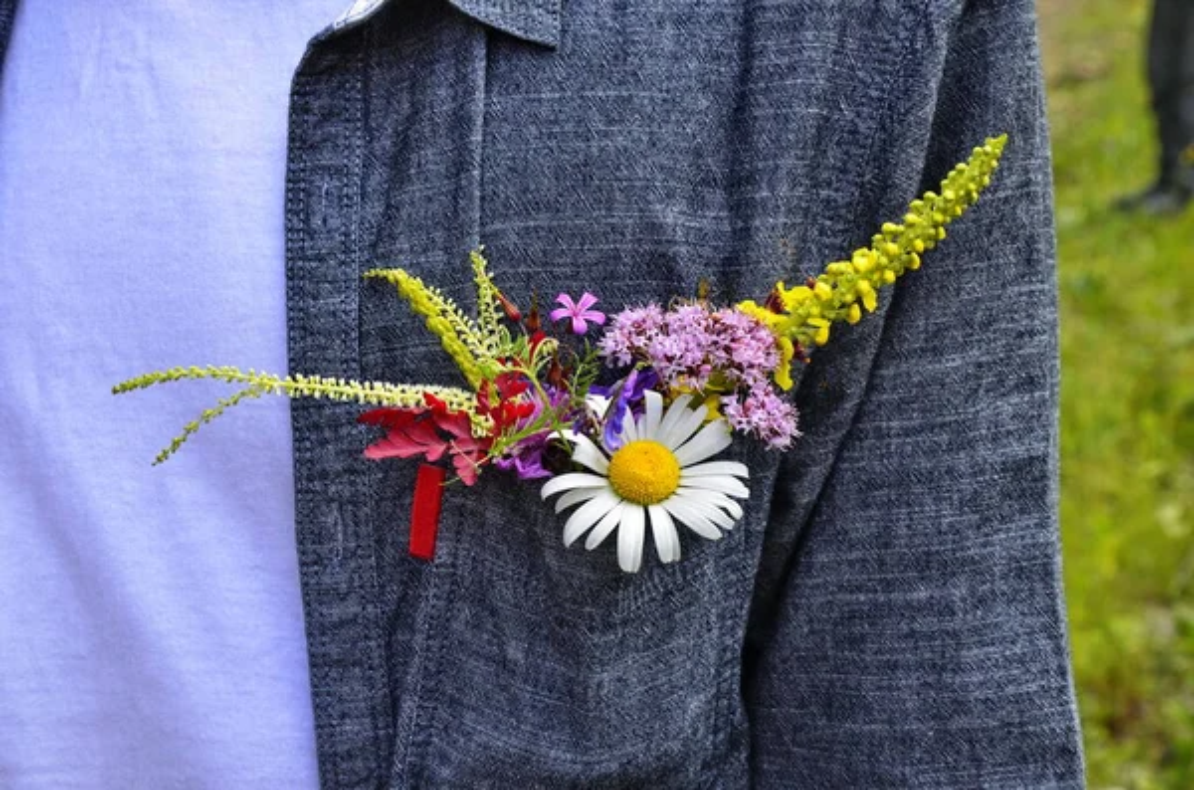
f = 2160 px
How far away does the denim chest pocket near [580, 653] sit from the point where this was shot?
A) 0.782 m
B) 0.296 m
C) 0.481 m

A

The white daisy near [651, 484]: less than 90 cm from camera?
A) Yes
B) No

A

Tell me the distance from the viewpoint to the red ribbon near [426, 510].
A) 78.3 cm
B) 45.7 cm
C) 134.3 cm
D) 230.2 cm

A

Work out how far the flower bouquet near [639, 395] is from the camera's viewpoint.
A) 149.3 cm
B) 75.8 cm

B

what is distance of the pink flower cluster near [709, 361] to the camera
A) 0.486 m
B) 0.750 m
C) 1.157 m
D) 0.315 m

B

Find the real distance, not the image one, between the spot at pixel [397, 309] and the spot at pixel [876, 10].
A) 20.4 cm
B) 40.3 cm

A

